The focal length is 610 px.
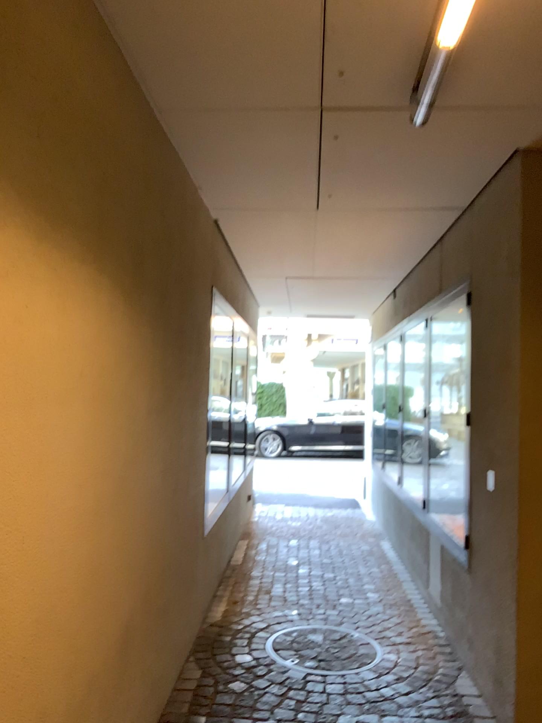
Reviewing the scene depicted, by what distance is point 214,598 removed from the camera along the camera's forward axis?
418 cm

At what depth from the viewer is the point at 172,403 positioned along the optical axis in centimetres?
289

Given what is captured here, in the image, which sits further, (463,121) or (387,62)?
(463,121)

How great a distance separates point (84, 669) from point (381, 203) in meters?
2.75

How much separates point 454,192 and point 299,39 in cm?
162

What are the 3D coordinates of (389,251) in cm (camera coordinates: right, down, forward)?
(91, -83, 468)

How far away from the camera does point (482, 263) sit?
121 inches

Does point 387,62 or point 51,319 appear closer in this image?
point 51,319

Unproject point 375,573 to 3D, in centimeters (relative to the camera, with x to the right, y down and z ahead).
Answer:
(83, 172, 487)

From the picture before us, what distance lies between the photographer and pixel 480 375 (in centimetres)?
304

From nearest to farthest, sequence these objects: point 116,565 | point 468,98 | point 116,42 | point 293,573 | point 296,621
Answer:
1. point 116,42
2. point 116,565
3. point 468,98
4. point 296,621
5. point 293,573

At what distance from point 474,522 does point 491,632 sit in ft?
1.75

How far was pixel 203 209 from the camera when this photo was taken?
142 inches

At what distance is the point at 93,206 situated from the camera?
5.88 ft

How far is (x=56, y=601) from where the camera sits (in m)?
1.57

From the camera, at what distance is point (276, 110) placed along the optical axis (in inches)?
93.0

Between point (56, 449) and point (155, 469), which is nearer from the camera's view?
point (56, 449)

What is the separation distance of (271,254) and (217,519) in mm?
2164

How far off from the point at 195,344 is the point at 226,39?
1.83 meters

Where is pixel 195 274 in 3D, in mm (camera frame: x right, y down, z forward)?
(-431, -476, 3375)

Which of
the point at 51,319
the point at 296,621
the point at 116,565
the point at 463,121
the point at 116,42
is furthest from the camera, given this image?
the point at 296,621

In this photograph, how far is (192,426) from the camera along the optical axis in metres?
3.41

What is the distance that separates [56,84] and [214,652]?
3.00 meters
